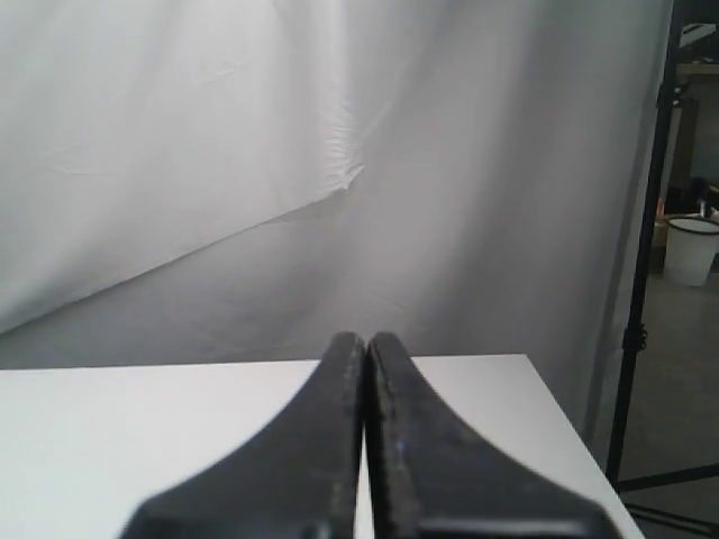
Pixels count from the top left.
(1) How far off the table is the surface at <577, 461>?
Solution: 0.0 centimetres
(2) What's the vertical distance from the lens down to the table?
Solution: 41.5 centimetres
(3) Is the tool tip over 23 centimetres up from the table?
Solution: yes
